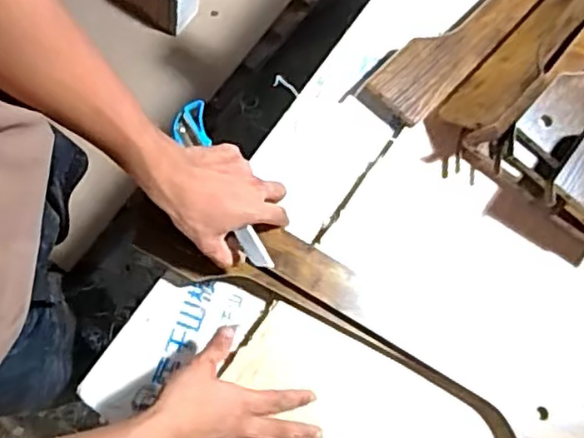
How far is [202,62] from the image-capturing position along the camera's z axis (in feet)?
4.922

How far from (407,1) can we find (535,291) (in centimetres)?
39.3

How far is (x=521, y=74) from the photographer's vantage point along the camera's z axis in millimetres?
785

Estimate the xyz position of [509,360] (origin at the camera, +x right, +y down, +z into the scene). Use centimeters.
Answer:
(22.5, 14.8, 75.9)

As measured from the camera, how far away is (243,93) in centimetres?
149.2

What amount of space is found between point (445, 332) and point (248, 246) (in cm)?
23.6

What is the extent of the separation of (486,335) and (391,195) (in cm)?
18.1

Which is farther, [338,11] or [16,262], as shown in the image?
[338,11]

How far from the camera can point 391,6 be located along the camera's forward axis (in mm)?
882

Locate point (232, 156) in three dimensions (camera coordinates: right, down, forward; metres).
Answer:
(-0.062, -0.065, 0.676)

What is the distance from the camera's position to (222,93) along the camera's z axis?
4.894ft

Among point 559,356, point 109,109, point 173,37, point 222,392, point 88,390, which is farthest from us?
point 173,37

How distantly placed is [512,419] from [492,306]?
0.384ft

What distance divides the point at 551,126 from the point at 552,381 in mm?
278

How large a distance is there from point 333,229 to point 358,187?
0.061m

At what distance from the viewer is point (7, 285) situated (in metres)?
0.491

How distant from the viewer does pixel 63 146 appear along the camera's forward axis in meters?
0.871

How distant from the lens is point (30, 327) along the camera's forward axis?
0.620 meters

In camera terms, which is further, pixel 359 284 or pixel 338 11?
pixel 338 11

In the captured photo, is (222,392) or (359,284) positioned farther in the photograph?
(359,284)

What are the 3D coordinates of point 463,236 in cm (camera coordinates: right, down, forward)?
(19.1, 1.9, 80.2)

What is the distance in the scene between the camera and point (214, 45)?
59.73 inches

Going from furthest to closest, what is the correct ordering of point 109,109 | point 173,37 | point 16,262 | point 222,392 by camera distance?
1. point 173,37
2. point 222,392
3. point 109,109
4. point 16,262
